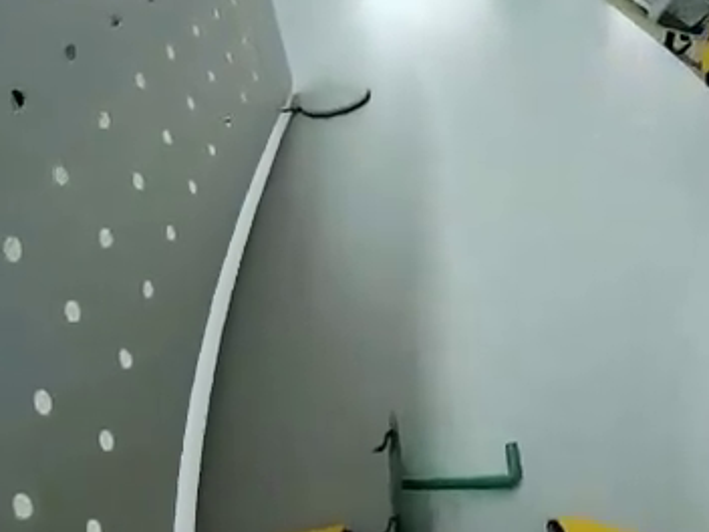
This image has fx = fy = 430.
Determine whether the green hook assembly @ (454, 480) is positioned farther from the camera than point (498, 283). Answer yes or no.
no
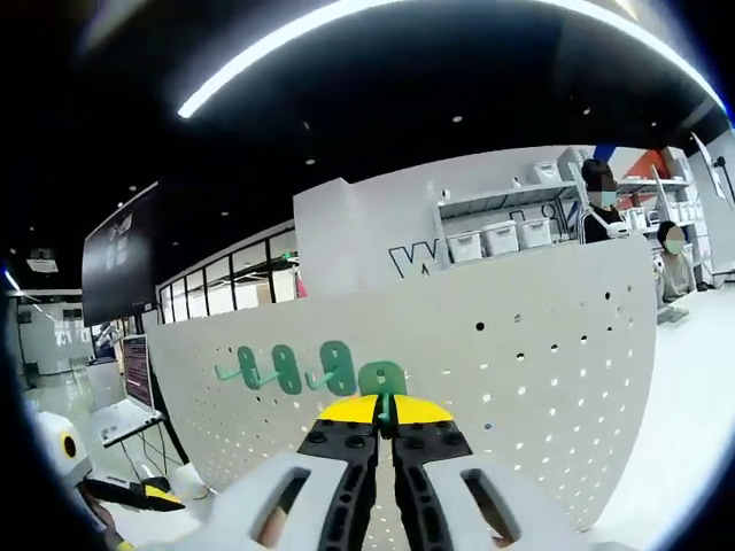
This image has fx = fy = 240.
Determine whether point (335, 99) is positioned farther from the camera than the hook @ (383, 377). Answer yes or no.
yes
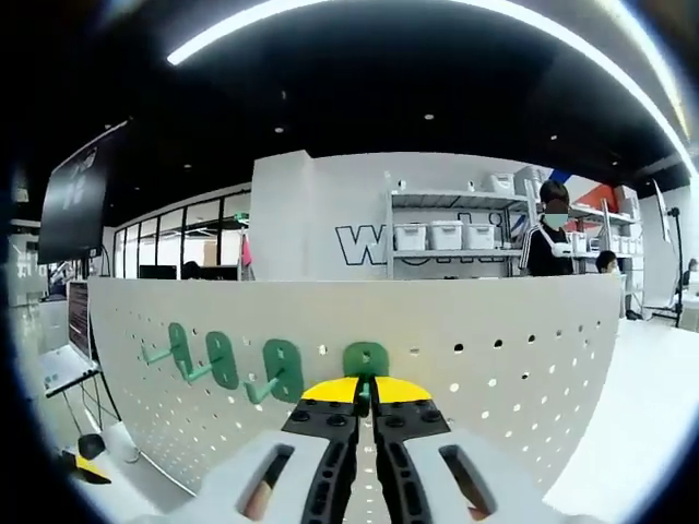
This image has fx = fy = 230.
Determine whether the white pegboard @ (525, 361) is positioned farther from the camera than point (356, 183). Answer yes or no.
no
